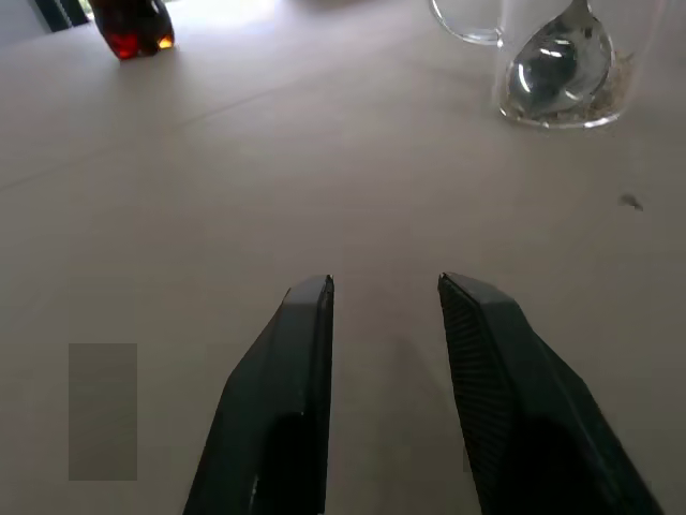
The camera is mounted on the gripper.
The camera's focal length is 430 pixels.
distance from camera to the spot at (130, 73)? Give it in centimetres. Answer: 37.8 centimetres
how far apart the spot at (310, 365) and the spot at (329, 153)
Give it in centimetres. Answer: 16.8 centimetres
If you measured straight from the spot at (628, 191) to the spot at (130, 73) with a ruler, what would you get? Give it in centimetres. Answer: 39.4 centimetres
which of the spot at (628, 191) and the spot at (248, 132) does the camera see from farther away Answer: The spot at (248, 132)
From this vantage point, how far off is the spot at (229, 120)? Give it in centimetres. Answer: 26.7 centimetres
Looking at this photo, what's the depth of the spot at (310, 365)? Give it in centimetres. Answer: 6.6 centimetres
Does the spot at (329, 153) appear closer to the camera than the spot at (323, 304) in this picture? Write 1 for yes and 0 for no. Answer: 0
